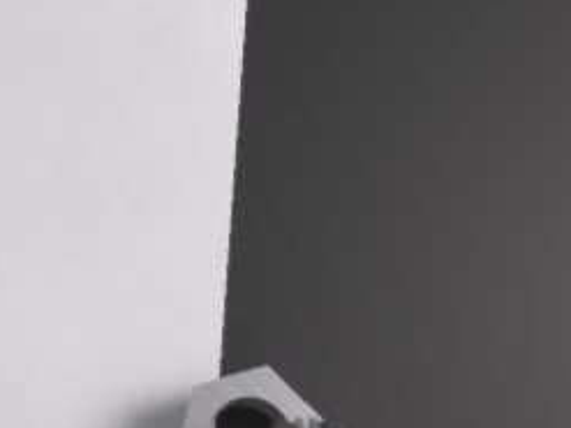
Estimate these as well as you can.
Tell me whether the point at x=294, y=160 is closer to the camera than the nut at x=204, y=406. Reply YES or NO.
NO.
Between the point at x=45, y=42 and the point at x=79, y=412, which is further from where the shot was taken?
point at x=45, y=42
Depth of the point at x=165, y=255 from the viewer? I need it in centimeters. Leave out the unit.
20.9
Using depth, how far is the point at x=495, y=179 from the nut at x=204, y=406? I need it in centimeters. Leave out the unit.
11.4
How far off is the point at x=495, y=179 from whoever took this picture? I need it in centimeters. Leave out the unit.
23.5
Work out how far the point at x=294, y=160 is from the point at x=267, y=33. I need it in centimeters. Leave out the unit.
4.5
